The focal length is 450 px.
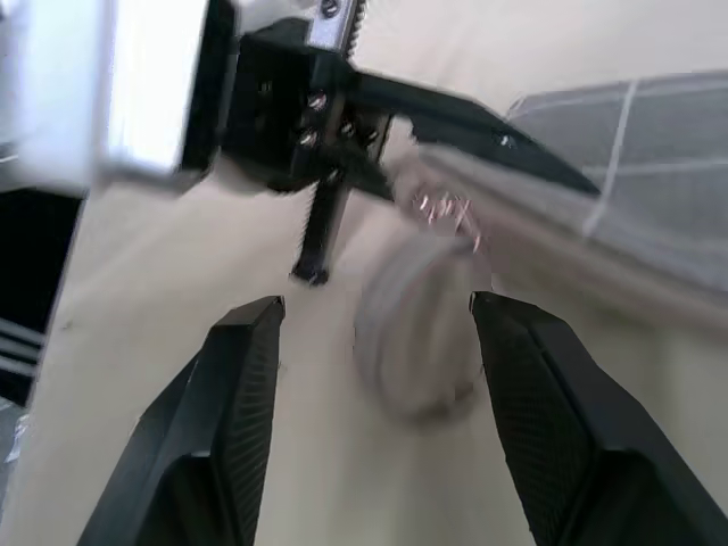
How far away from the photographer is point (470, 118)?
11.4cm

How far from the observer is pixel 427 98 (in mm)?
121

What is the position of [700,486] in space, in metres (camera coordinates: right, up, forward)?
(0.043, -0.027, 0.057)

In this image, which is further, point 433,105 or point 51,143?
point 433,105

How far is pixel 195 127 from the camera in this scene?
80mm

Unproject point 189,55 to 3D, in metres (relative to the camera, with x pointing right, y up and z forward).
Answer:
(-0.028, 0.036, 0.075)

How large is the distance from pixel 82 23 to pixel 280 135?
0.06 metres

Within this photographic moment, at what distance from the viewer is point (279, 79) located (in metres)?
0.11

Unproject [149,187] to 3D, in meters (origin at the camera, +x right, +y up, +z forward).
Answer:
(-0.036, 0.015, 0.077)

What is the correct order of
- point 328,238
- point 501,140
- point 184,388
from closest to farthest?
point 184,388
point 501,140
point 328,238

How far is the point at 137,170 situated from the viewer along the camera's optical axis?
0.248 ft

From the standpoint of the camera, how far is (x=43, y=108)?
6.8 cm

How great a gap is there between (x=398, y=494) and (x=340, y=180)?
9.5cm

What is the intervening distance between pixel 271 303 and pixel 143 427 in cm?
3.8

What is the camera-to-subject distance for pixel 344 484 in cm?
13.7

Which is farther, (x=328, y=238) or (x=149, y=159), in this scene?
(x=328, y=238)

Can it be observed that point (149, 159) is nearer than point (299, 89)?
Yes

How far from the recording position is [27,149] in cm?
7.3

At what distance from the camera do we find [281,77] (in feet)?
0.37

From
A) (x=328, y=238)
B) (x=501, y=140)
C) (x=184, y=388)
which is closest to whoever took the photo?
(x=184, y=388)

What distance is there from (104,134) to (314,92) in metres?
0.06

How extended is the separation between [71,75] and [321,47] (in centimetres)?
7.0
